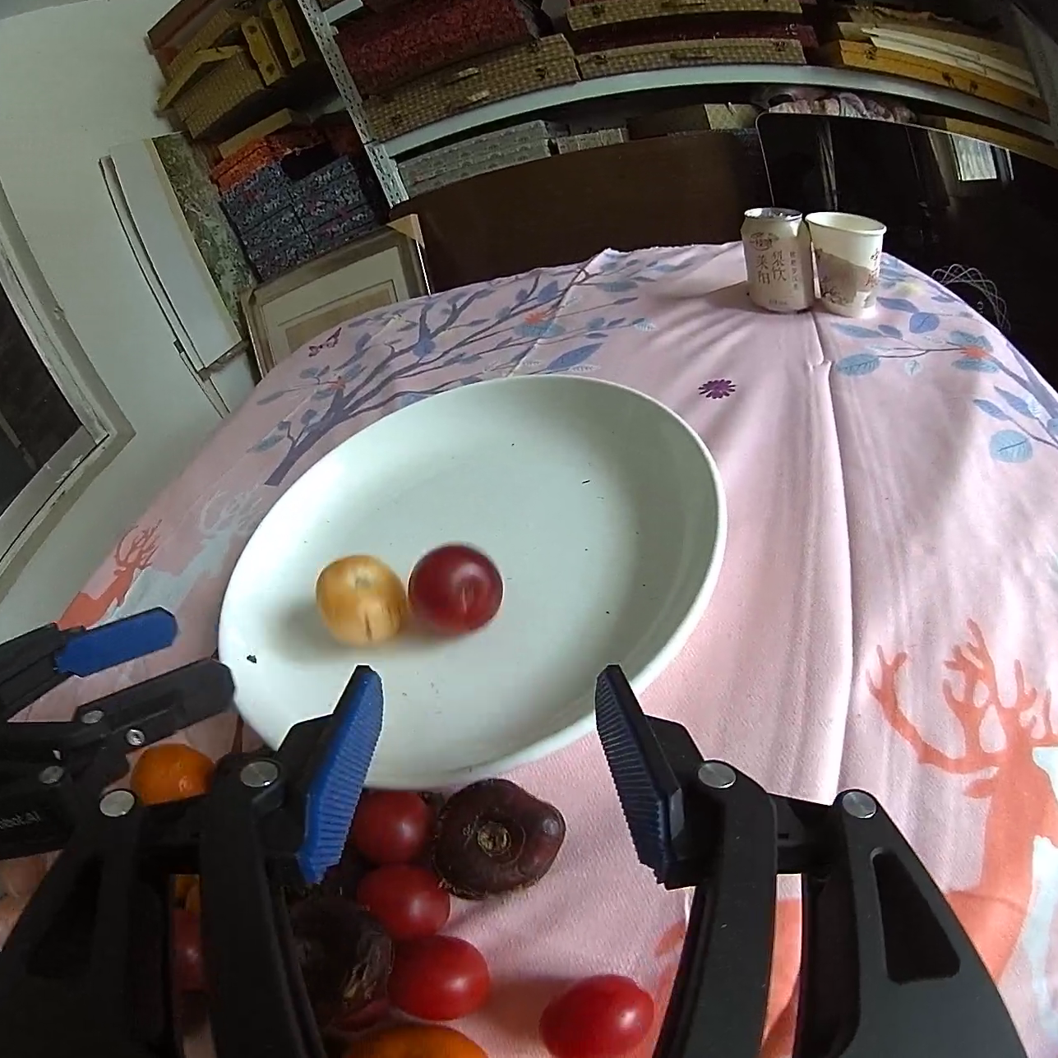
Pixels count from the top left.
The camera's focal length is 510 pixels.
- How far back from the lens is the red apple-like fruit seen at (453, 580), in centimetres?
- The red apple-like fruit seen at (453, 580) sits about 20.6 centimetres away.
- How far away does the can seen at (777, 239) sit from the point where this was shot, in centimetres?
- That's 31.3 centimetres.
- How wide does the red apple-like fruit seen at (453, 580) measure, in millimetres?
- I'd put it at 39 millimetres.
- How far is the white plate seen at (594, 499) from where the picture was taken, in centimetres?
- 25.6 centimetres from the camera.
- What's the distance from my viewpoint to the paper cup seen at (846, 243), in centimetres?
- Looks like 27.6 centimetres.
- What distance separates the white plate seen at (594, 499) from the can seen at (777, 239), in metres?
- Around 0.303 metres.
